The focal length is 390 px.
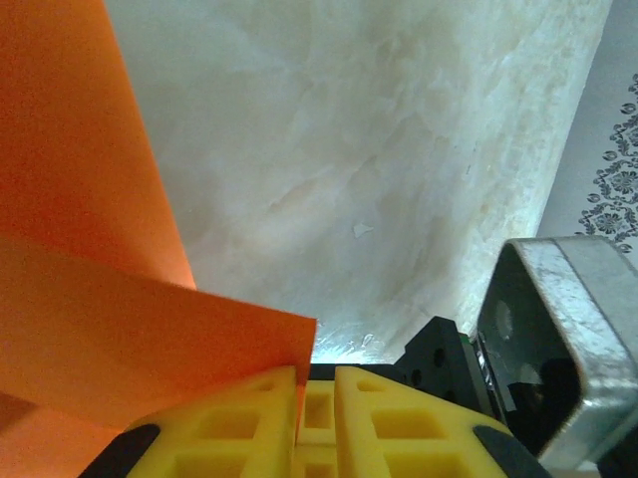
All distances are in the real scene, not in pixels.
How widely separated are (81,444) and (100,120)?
7.4 cm

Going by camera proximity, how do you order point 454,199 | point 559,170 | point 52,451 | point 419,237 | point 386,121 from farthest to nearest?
point 559,170 > point 454,199 > point 419,237 > point 386,121 > point 52,451

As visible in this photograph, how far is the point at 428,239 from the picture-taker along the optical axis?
0.749 feet

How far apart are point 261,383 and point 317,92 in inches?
3.31

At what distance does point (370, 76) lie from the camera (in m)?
0.135

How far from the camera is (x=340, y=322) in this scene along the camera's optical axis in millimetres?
179

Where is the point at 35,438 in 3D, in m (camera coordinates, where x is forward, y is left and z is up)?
(0.083, 0.059, -0.042)

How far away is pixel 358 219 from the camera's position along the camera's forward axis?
0.160 meters

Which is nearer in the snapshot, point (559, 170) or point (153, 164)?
point (153, 164)

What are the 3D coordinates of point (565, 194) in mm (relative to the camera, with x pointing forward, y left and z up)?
(555, -362, 68)

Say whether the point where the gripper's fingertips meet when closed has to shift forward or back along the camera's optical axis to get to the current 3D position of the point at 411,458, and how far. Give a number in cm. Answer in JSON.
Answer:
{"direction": "back", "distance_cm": 3.6}

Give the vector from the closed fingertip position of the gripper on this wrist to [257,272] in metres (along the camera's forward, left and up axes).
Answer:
(0.031, 0.018, 0.025)

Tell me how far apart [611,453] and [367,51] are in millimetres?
123

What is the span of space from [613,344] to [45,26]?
0.113 meters

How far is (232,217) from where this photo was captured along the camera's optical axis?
10.9cm

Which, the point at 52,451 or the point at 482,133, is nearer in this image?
the point at 52,451

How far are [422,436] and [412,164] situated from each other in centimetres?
13.3

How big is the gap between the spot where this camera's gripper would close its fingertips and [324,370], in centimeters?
3.7

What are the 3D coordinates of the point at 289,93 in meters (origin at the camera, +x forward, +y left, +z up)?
(0.110, 0.006, 0.042)

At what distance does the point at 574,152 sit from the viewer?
1.738ft

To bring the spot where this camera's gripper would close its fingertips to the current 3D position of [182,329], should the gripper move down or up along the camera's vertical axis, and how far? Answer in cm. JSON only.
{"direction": "up", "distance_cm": 1.7}

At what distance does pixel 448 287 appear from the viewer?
292mm

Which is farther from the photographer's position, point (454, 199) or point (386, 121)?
point (454, 199)

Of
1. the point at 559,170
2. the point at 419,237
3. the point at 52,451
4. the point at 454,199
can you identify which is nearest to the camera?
the point at 52,451

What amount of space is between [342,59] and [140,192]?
0.248 ft

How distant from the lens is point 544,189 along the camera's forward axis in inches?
18.49

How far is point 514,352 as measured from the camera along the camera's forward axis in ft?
0.309
